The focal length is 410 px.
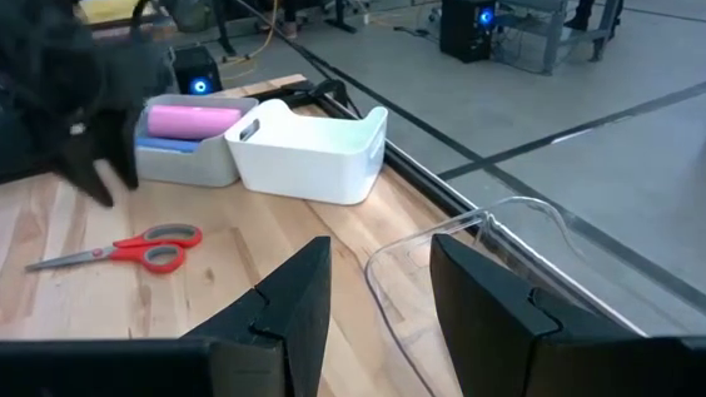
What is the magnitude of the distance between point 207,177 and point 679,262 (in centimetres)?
172.2

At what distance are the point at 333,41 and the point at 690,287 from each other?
364.7 cm

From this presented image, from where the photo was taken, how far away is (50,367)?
34 millimetres

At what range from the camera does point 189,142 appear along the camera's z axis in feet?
2.081

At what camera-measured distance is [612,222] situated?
1.712 m

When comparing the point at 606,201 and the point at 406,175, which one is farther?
the point at 606,201

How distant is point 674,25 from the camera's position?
368.6cm

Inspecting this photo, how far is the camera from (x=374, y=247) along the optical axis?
463 millimetres

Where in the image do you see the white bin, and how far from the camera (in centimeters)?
[309, 155], 49.1 centimeters

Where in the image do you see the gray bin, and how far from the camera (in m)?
[184,160], 0.560 m

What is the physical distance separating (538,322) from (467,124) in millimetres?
2564

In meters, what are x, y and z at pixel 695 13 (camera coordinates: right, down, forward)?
(3.098, -1.677, 3.643)

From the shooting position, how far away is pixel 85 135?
305 millimetres

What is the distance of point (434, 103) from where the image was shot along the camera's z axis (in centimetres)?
276.3

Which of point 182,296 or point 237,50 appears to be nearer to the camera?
point 182,296

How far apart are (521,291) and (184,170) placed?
0.568 meters

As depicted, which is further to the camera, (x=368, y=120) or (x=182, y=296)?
(x=368, y=120)

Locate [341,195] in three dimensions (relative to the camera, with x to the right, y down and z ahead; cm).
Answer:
(-1.5, -0.4, 51.7)

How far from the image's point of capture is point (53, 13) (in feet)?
0.900
